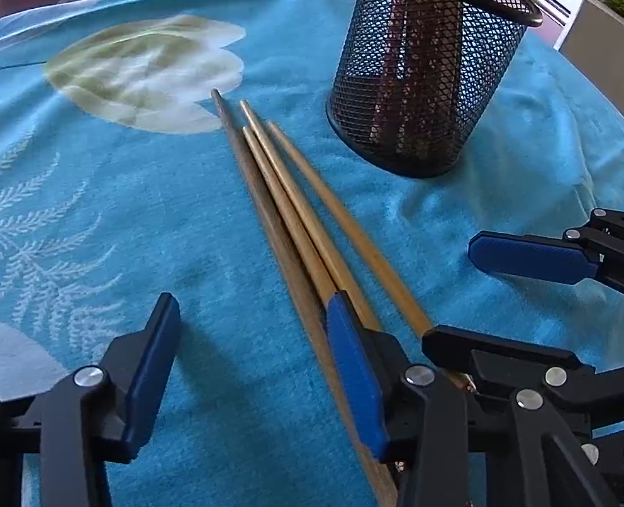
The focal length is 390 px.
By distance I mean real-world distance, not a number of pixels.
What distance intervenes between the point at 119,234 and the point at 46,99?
0.335ft

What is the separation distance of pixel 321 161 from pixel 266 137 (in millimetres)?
28

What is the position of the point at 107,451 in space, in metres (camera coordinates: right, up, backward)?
(-0.039, -0.042, -0.063)

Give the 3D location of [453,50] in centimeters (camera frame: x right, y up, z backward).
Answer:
(6.0, 7.8, -13.3)

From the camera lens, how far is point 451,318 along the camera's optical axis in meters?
0.150

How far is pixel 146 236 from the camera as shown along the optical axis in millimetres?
137

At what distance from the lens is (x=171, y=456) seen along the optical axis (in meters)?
0.101

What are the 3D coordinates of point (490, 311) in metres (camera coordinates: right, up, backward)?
(0.078, -0.027, -0.155)

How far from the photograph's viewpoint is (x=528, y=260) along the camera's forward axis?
149 mm

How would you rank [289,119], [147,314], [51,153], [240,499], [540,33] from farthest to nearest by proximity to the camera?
[540,33]
[289,119]
[51,153]
[147,314]
[240,499]

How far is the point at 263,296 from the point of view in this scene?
13.7cm

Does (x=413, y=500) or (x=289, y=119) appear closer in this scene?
(x=413, y=500)

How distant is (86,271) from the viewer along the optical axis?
4.84 inches

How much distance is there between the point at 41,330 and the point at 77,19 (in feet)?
0.708

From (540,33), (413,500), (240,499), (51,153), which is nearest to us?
(413,500)

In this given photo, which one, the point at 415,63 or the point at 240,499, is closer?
the point at 240,499

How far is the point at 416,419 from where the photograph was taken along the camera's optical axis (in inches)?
2.96

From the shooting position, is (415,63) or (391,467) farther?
(415,63)

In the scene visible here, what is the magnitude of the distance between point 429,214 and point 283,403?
10.8cm

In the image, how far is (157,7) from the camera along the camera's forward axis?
21.6 centimetres

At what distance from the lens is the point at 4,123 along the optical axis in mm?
143

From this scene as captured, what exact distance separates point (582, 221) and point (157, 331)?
240mm

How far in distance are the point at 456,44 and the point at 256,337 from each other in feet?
0.438
